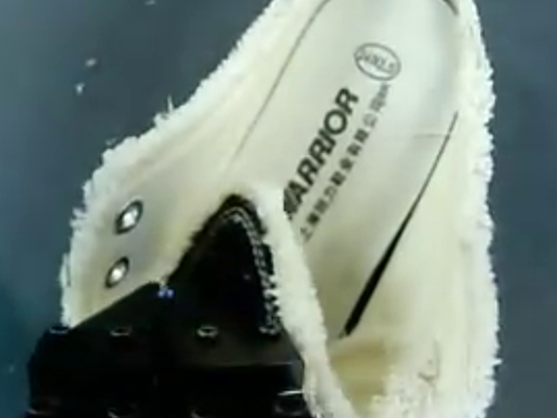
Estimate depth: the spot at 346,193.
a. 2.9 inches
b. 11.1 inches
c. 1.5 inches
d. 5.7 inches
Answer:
d. 5.7 inches
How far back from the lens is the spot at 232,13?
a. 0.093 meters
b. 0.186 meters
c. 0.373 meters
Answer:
b. 0.186 meters
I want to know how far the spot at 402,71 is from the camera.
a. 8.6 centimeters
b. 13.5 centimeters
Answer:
b. 13.5 centimeters
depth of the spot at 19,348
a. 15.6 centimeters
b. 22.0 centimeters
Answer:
b. 22.0 centimeters
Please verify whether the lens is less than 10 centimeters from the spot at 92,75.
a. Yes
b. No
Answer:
b. No
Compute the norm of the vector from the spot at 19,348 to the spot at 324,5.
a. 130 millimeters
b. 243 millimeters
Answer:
b. 243 millimeters
